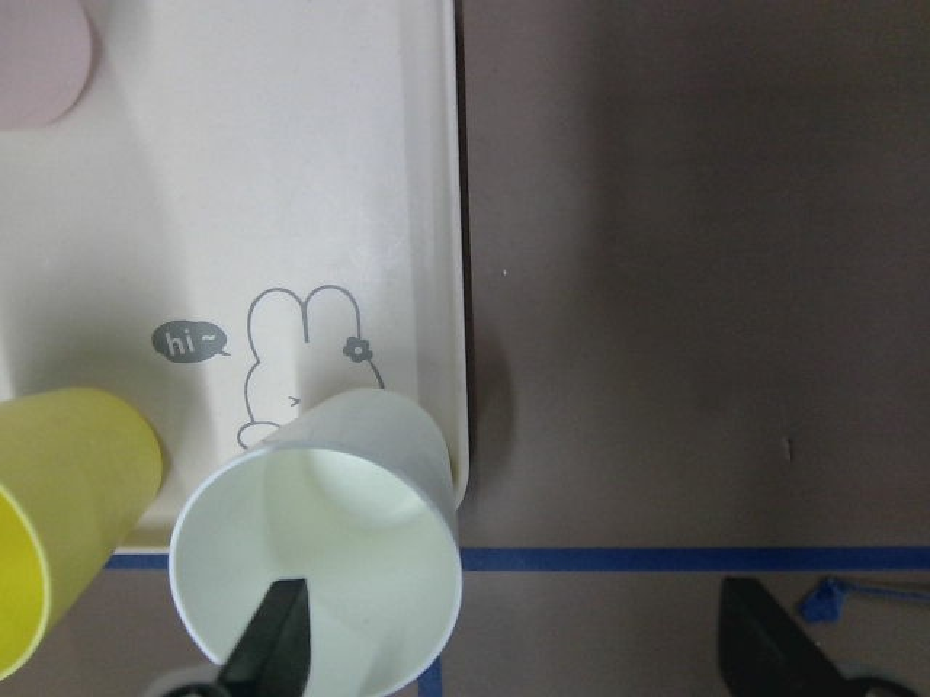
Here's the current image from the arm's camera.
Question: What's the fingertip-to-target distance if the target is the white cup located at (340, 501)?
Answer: 11.9 centimeters

